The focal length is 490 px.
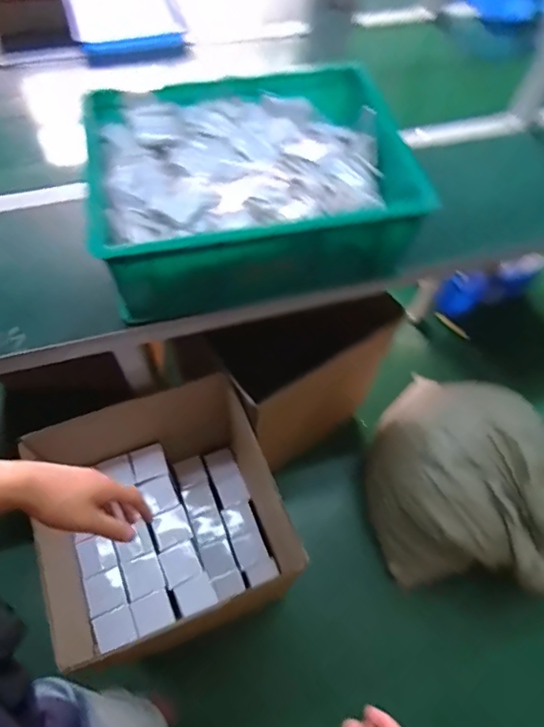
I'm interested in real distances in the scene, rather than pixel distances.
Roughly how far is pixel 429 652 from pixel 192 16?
1.730 m

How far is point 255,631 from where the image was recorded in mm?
1291

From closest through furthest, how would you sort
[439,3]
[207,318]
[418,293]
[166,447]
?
1. [207,318]
2. [166,447]
3. [439,3]
4. [418,293]

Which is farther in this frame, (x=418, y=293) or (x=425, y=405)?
(x=418, y=293)

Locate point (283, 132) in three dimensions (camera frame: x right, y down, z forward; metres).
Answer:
(0.020, -0.393, 0.842)

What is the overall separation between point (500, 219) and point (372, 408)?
982 mm

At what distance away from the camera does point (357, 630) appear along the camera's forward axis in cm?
129.6

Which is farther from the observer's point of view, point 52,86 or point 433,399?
point 433,399

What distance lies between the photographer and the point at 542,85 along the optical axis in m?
1.045

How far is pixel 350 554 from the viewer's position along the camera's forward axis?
135.8cm

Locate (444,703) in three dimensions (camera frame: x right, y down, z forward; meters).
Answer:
(0.409, 0.805, 1.170)

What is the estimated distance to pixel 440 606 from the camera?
4.153 ft

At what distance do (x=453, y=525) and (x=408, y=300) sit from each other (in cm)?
78.9

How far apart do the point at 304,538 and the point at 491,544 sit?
0.486m

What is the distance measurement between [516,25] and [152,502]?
1.532 m

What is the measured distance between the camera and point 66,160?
4.466 ft

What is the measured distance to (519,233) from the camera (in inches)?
38.13

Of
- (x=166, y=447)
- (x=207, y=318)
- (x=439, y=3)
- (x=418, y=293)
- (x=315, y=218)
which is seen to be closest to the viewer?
(x=315, y=218)

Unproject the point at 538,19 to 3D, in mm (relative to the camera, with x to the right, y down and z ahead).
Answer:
(714, -919, 1322)

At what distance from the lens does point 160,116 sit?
0.814m

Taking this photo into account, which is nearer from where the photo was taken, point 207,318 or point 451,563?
point 207,318

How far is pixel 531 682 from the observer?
1917 millimetres

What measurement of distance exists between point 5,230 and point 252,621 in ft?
3.569
